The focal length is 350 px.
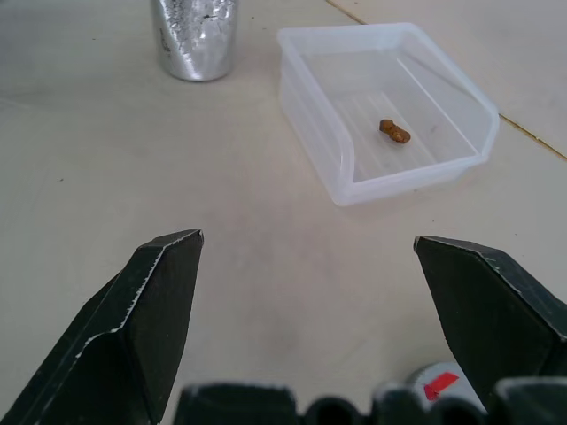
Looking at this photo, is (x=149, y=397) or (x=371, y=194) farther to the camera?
(x=371, y=194)

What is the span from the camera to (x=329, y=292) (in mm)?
173

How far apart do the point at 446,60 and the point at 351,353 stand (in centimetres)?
21.8

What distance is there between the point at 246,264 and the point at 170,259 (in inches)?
3.91

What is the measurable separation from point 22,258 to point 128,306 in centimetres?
12.8

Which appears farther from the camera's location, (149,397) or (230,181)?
(230,181)

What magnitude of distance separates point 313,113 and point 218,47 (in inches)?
3.37

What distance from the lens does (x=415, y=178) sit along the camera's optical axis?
0.20m

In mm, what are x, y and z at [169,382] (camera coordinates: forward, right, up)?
(75, -23, -37)

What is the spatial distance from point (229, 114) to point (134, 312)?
190mm

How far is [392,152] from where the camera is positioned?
23.5 centimetres

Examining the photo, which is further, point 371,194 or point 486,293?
point 371,194

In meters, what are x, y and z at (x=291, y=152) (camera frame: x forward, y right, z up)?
(0.224, 0.009, 0.036)

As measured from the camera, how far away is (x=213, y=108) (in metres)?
0.23

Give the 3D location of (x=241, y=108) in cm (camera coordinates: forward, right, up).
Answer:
(23.8, -2.4, 6.9)

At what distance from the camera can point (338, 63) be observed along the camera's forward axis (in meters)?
0.24

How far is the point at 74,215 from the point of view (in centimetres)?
17.1

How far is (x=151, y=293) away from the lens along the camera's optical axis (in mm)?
66

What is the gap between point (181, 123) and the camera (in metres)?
0.22

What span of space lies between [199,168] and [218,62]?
8.6 centimetres

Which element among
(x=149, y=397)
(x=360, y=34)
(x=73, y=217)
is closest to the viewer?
(x=149, y=397)

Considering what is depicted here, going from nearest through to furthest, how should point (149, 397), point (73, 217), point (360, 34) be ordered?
point (149, 397), point (73, 217), point (360, 34)

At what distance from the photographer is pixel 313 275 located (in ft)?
0.58
